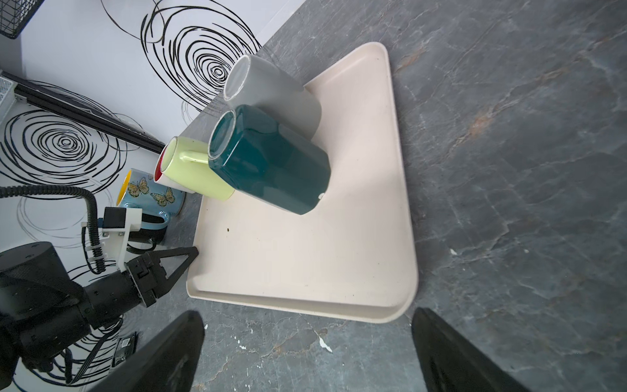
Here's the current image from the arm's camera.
Q: A graduated filter darkens the photo progressively toward its bottom edge. Which of the grey mug at (271, 91) or the dark teal mug at (271, 163) gets darkened more?
[A] the dark teal mug
[B] the grey mug
A: [A]
Q: If you scatter-plot the objects' pixel coordinates on matplotlib's default y-up axes without inverting them, which of the grey mug at (271, 91) or the dark teal mug at (271, 163) is plotted lower?
[A] the grey mug
[B] the dark teal mug
A: [A]
